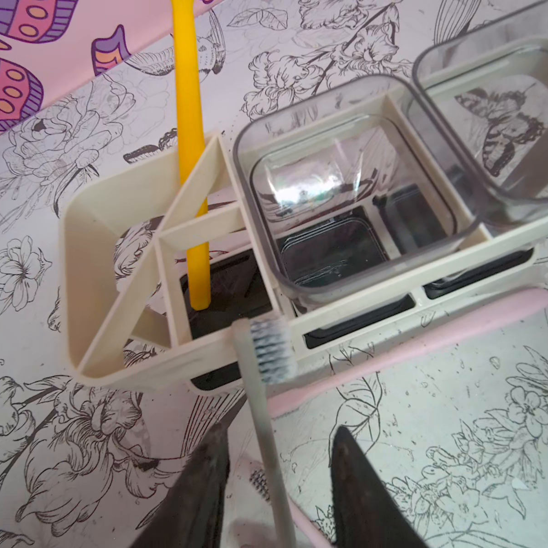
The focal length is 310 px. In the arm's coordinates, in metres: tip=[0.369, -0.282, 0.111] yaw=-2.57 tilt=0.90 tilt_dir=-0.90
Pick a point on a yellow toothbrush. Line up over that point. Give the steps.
Yellow toothbrush: at (190, 120)
Going straight down, the gripper lands at: (303, 430)
Gap right in the image ≈ -0.029 m
Gap up in the image ≈ 0.099 m
Image right, in the arm's axes = (cos(yaw), sin(yaw)) = (cos(-2.57), sin(-2.57)) = (-0.841, -0.541)
Image up, in the arm's axes = (-sin(yaw), cos(yaw)) = (0.541, -0.841)
Move = gap right · image right + gap up · image up = -0.029 · (-0.841, -0.541) + 0.099 · (0.541, -0.841) = (0.078, -0.068) m
Target = tip + move = (0.369, -0.282) + (0.078, -0.068) = (0.447, -0.350) m
Length of the move = √(0.078² + (-0.068)²) = 0.103 m
Already lined up (within 0.02 m)? 0.103 ≥ 0.02, so no
